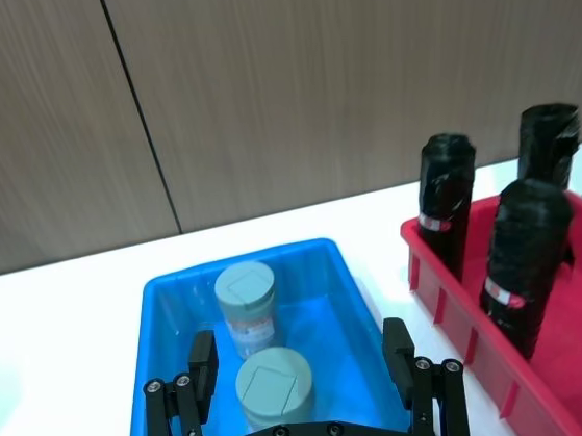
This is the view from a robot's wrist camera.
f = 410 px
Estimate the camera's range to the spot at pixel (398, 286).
42.1 cm
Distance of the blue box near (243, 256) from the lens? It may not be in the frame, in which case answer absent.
37.8 cm
